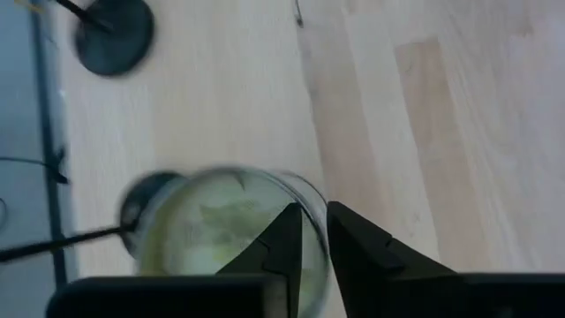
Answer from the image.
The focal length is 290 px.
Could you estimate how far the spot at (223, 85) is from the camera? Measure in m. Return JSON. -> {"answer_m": 0.206}
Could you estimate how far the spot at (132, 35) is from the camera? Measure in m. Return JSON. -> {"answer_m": 0.212}
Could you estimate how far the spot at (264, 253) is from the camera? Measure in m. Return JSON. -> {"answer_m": 0.067}
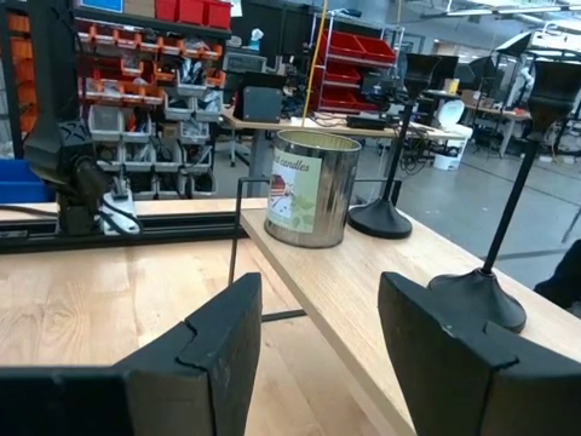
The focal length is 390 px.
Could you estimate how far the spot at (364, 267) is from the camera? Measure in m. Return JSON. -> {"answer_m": 0.329}
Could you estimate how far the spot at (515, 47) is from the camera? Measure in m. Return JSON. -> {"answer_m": 5.160}
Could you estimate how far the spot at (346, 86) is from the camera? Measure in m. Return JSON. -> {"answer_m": 5.020}
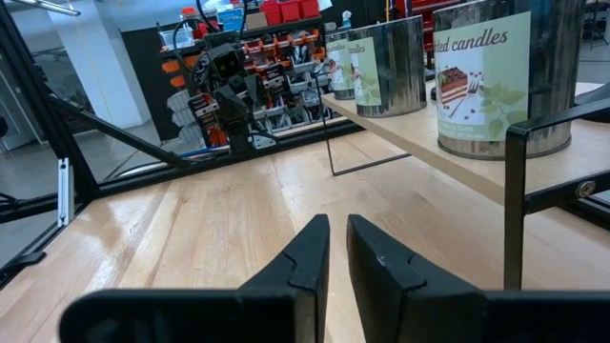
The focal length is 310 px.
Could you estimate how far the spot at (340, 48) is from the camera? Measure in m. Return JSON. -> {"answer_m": 0.411}
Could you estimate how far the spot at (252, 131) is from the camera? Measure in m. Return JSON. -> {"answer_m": 0.776}
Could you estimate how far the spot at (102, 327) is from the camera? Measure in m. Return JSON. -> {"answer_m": 0.035}
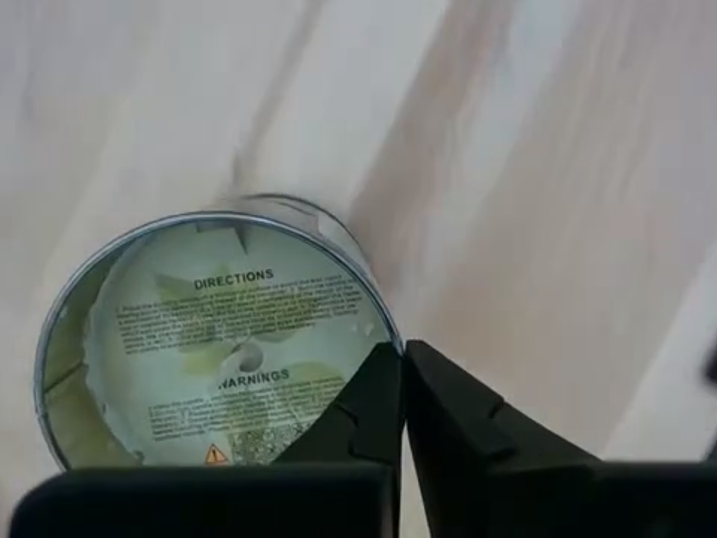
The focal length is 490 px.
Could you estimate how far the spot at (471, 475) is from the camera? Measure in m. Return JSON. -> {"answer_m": 0.062}
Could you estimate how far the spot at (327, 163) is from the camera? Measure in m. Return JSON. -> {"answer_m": 0.188}
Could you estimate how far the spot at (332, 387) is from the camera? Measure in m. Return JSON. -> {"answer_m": 0.126}
